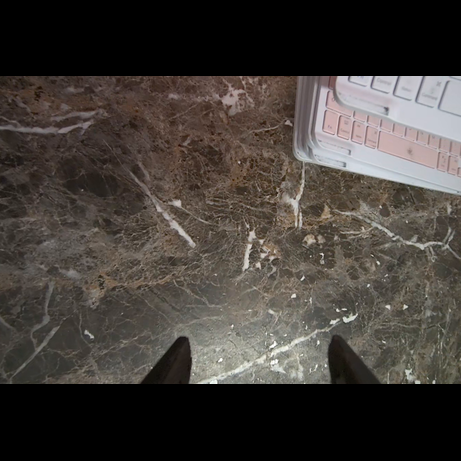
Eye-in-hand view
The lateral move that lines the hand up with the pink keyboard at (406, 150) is 156 mm to the right.
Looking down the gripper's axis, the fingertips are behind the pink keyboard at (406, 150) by 183 mm.
